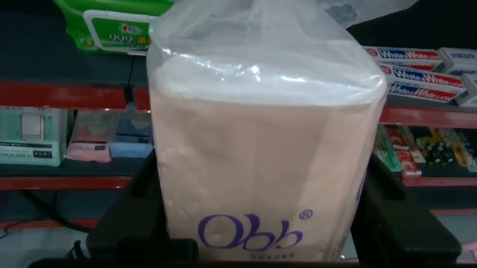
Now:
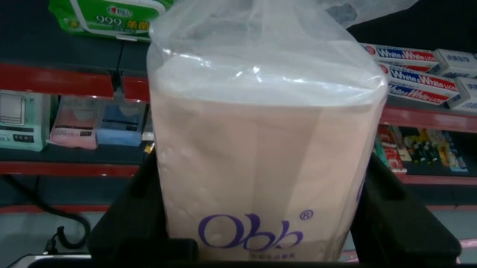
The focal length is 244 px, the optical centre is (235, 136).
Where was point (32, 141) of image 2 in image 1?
[50, 156]
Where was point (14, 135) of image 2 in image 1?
[34, 152]
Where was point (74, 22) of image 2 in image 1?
[89, 42]
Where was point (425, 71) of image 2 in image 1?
[430, 69]
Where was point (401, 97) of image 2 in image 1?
[407, 97]
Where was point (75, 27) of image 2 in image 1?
[90, 46]
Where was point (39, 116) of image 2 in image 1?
[57, 132]
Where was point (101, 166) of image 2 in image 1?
[115, 178]
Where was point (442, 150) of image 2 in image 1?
[457, 151]
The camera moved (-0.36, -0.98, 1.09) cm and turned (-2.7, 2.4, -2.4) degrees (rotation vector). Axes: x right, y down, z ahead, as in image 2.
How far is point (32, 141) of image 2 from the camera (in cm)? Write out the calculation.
Same point in image 1: (50, 156)
Lens distortion: small
Corrected for the turn = (50, 156) rotated by (2.7, -2.4, 2.4) degrees = (33, 137)
Parallax in y = 137 - 141 = -4 px, too small to triangulate
Depth by eye: about 65.2 cm
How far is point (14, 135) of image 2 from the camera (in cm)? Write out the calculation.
Same point in image 1: (34, 152)
Lens distortion: small
Corrected for the turn = (34, 152) rotated by (2.7, -2.4, 2.4) degrees = (16, 132)
Parallax in y = 132 - 135 = -3 px, too small to triangulate
Depth by eye: about 64.1 cm
